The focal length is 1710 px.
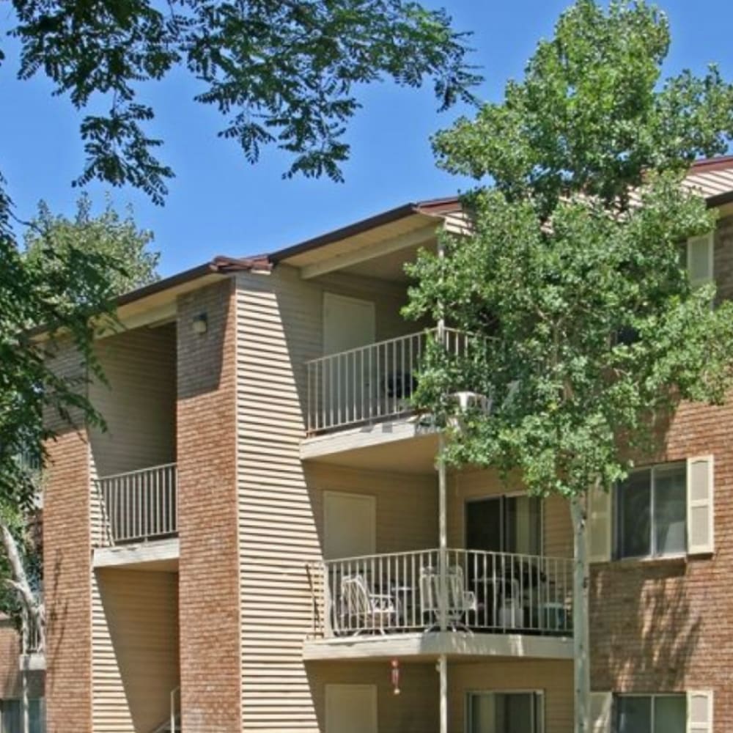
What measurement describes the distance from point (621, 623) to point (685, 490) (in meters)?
1.86

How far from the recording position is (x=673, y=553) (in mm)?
20188

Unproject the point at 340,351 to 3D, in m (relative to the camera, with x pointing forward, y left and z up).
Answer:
(24.14, 0.37, 0.21)

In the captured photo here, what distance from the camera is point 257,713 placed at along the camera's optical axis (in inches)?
864

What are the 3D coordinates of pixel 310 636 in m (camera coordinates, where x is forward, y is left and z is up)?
(22.53, 0.74, -3.57)

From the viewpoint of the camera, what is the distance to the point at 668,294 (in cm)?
1795

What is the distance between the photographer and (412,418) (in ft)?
70.3

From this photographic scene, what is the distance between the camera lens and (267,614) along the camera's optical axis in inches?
877

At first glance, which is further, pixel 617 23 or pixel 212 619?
pixel 212 619

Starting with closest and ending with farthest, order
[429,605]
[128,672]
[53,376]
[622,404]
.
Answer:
[53,376], [622,404], [429,605], [128,672]

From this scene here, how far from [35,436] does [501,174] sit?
9582mm

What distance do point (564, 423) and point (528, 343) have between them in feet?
3.27

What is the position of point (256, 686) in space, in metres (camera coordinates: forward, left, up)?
(21.97, 1.42, -4.12)

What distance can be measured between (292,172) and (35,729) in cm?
2126

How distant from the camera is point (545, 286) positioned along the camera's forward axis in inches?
695

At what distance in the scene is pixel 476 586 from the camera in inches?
836

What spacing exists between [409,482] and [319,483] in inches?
71.8

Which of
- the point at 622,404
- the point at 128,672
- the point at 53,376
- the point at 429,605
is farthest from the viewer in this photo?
the point at 128,672

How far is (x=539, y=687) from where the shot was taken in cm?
2205

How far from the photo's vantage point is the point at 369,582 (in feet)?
73.4

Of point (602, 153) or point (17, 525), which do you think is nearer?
point (602, 153)

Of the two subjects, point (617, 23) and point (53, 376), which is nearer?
point (53, 376)

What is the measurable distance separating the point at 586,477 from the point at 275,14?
32.2 feet
